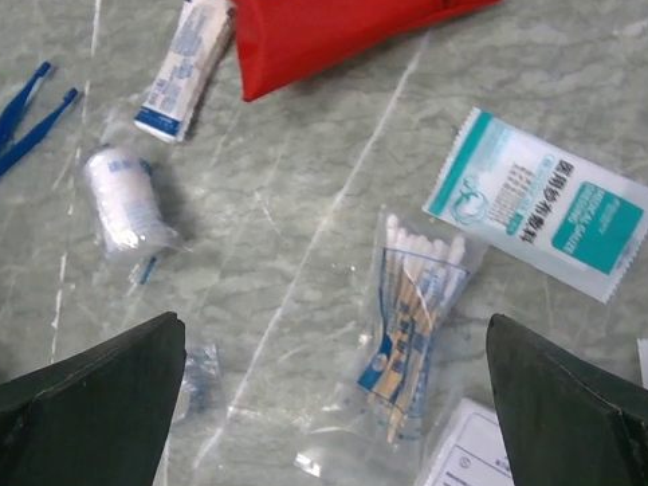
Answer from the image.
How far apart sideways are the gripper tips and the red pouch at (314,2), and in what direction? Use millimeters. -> left 14 mm
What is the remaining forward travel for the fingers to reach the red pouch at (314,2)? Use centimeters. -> ~17 cm
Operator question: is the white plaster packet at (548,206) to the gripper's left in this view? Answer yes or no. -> no
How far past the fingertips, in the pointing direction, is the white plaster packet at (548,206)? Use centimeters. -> ~10 cm
